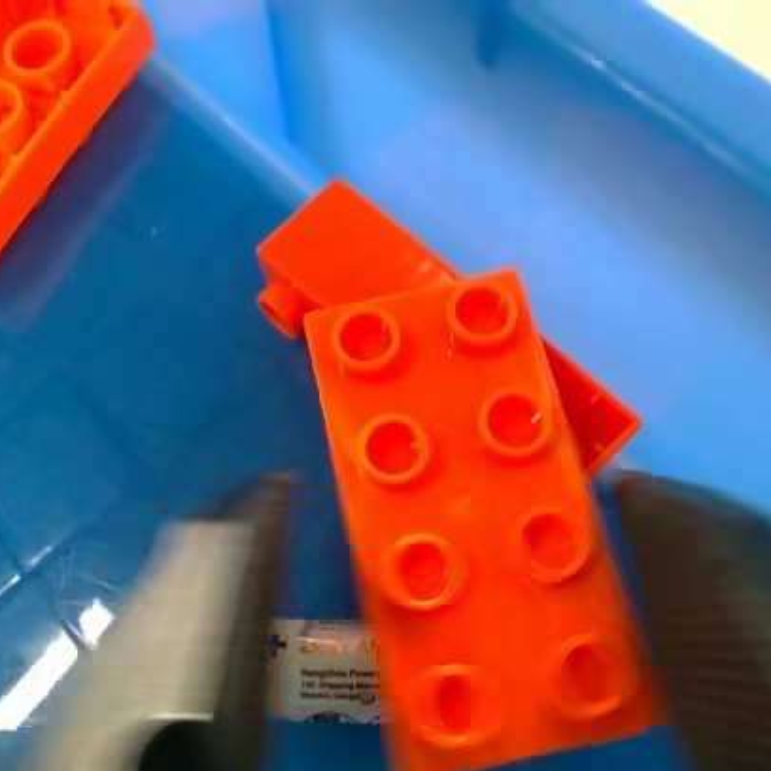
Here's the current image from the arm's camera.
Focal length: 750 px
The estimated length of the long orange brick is 61 millimeters.
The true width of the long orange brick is 30 millimeters.
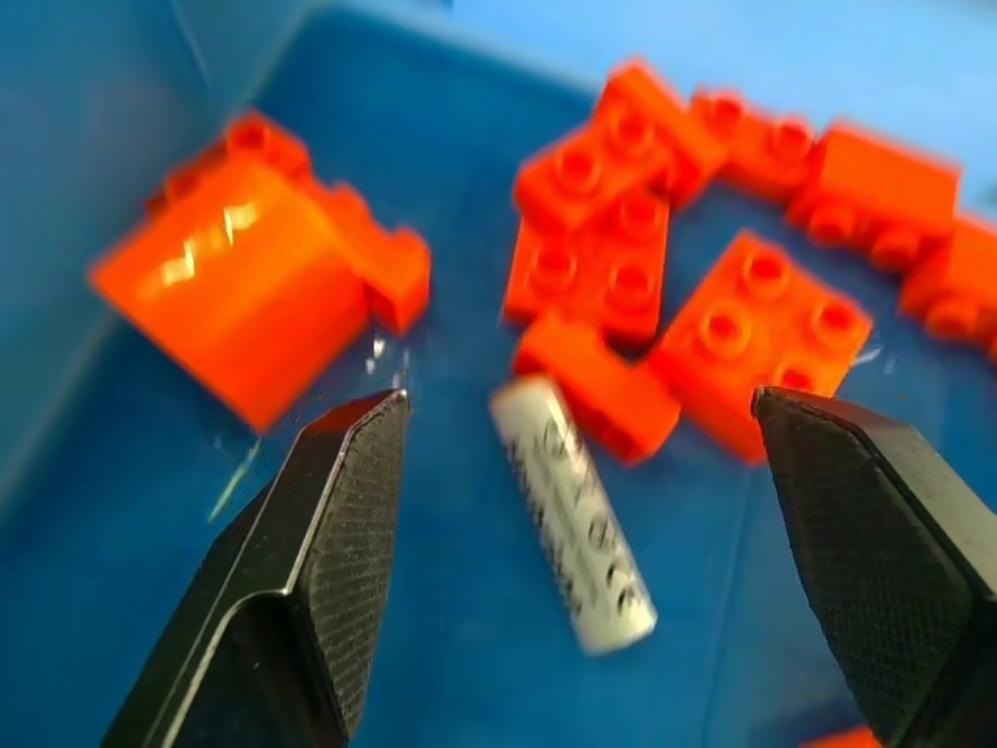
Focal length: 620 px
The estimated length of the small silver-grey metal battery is 50 millimeters.
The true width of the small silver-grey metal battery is 14 millimeters.
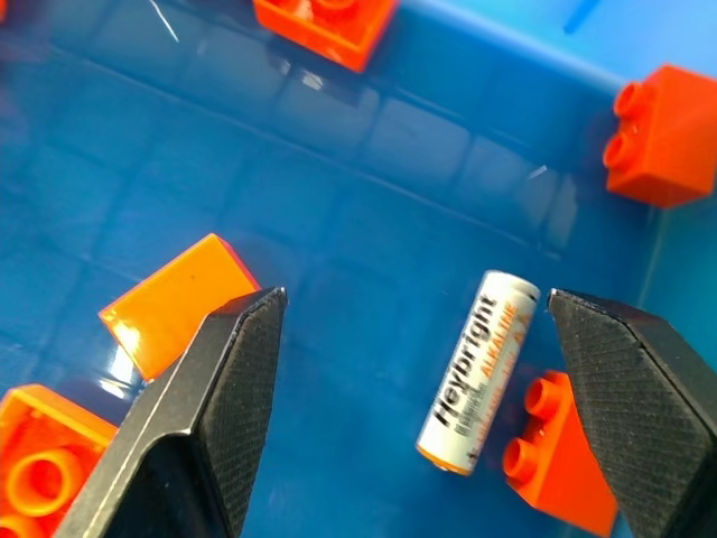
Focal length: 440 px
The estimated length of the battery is 55 millimeters.
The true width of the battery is 15 millimeters.
